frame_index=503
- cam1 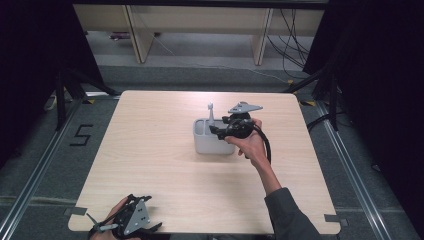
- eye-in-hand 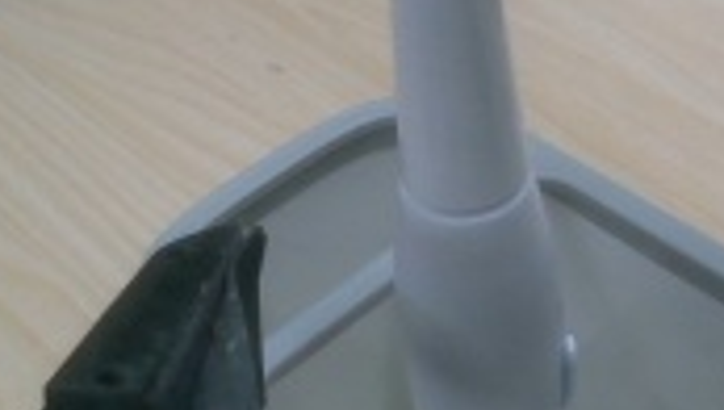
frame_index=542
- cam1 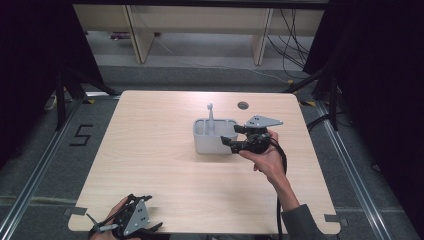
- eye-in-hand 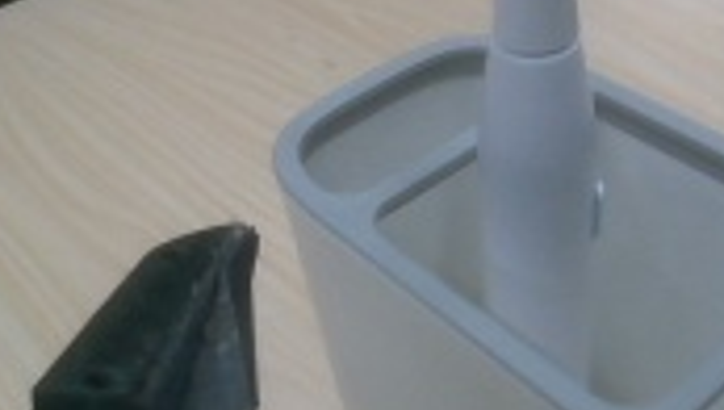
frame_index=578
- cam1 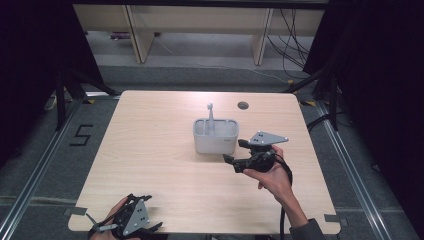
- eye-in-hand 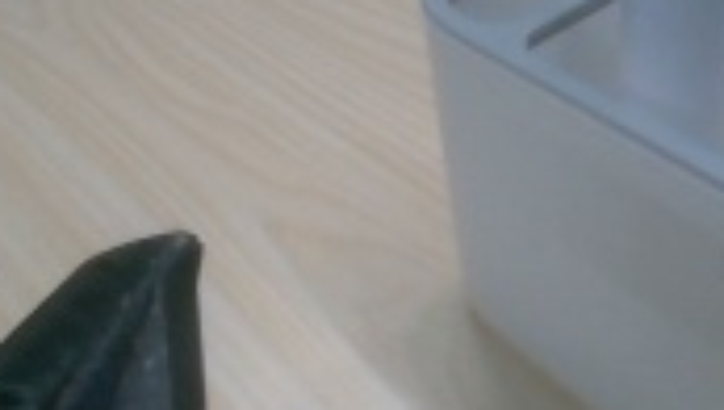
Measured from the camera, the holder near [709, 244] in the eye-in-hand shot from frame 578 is 0.17 m away.
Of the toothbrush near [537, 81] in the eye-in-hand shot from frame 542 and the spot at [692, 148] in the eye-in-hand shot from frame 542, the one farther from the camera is the spot at [692, 148] in the eye-in-hand shot from frame 542.
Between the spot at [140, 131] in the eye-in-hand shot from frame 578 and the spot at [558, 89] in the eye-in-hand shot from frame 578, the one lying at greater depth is the spot at [140, 131] in the eye-in-hand shot from frame 578.
